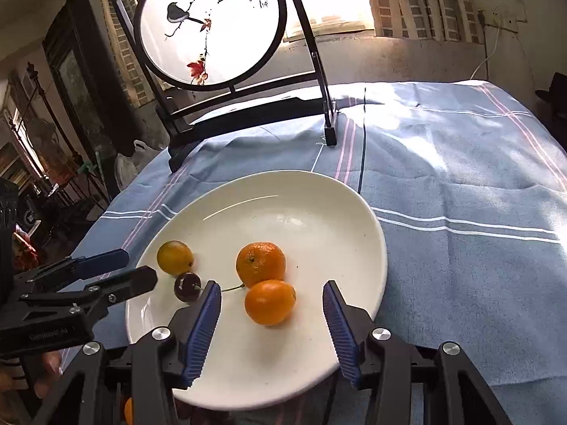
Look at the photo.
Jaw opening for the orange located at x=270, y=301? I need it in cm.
3.7
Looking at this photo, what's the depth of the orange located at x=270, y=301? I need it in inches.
6.8
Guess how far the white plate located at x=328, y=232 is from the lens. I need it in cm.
23.3
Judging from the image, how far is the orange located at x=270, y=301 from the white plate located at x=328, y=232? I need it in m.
0.095
